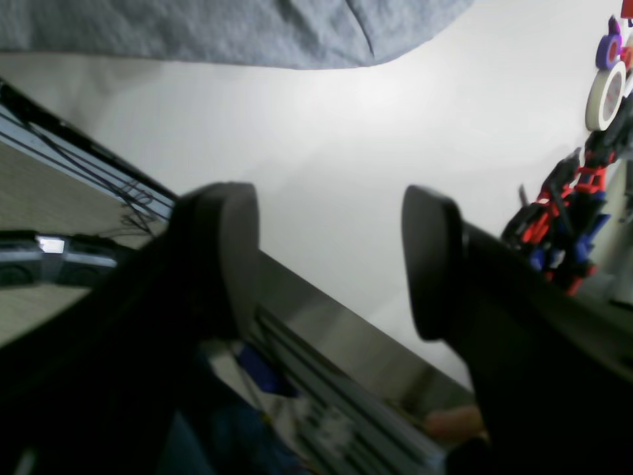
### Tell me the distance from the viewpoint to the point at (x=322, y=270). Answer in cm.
33.9

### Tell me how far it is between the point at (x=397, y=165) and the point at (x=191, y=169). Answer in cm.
20.9

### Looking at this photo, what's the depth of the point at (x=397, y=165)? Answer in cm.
36.3

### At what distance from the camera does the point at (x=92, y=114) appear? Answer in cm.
19.4

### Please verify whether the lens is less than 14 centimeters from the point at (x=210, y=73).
No

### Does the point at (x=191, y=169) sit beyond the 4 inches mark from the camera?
Yes

